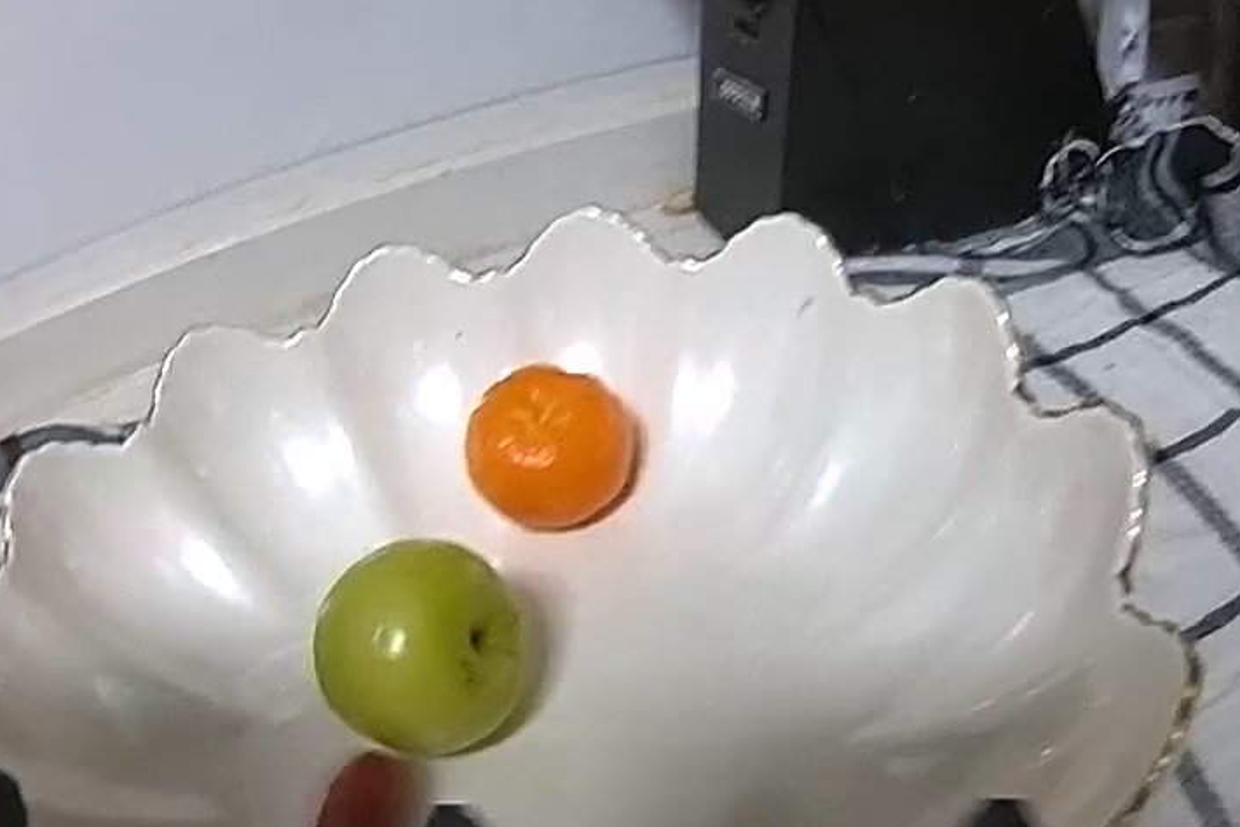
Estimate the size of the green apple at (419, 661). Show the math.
Physical span ≈ 4.8 cm
Edges: (419, 539), (419, 754)
Span in the image = 754 - 539 = 215 px
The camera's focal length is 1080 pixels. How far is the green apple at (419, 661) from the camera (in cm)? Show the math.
Distance = focal length * physical span / span in the image = 1080 * 4.8 / 215 = 24.1 cm
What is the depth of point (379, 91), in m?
0.413
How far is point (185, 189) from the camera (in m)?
0.404
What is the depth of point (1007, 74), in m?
0.374
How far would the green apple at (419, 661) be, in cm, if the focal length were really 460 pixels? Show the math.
Distance = focal length * physical span / span in the image = 460 * 4.8 / 215 = 10.3 cm
